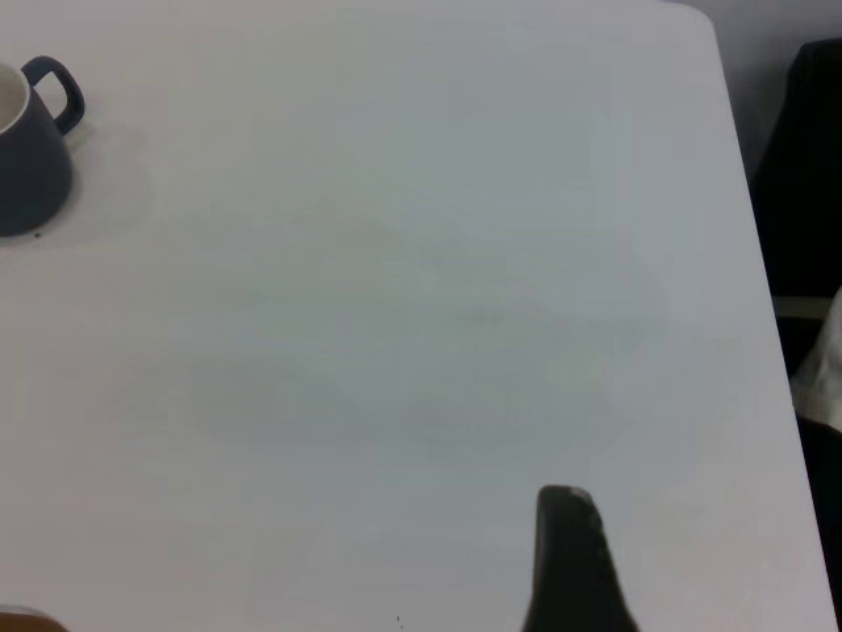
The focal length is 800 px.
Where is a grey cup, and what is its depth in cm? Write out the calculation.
Pixel: (26, 165)
Edges: (42, 55), (42, 224)
Span in pixels = 224 - 55 = 169 px
Actual span ≈ 11.0 cm
Depth = focal length × actual span / span in pixels = 800 × 11.0 / 169 = 52.1 cm
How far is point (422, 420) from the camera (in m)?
0.499
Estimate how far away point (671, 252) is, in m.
0.577
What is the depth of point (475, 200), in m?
0.589
